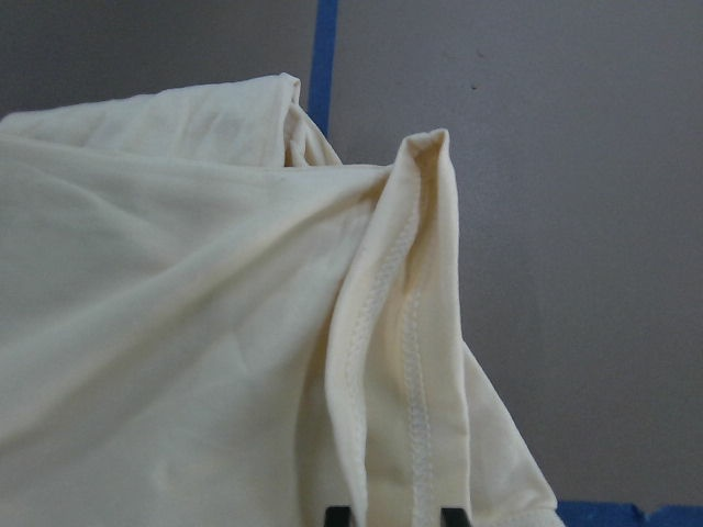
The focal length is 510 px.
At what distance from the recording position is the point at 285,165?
0.215 meters

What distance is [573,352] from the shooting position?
0.679ft

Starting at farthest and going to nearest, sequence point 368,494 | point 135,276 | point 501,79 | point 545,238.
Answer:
point 501,79 > point 545,238 > point 135,276 > point 368,494

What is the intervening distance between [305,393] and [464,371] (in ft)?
0.196

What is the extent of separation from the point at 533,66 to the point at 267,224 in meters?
0.164

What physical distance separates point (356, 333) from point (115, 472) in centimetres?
9.0

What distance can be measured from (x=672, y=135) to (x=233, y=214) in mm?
217

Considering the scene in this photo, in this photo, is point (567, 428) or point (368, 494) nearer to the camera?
point (368, 494)

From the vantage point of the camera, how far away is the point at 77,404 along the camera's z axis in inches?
6.65

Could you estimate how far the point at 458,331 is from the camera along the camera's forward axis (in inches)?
7.06

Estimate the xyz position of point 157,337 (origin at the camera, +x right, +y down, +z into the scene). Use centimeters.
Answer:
(-6.8, 2.6, 17.7)

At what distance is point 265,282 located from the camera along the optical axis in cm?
18.7

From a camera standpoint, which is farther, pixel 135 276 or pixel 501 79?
pixel 501 79

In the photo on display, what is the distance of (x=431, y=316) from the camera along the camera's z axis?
181 mm

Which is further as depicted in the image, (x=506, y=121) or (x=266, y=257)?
(x=506, y=121)

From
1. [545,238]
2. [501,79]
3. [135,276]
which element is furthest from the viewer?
[501,79]

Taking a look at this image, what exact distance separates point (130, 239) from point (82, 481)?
0.085 metres

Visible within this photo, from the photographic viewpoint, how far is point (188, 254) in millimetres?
189

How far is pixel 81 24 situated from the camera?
236mm

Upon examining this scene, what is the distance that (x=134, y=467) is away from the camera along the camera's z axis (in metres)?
0.165

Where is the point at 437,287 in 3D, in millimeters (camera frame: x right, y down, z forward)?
(31, 9, 183)

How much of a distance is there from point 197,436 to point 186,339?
0.033 m

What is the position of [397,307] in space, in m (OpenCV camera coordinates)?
(0.016, 0.017, 0.184)
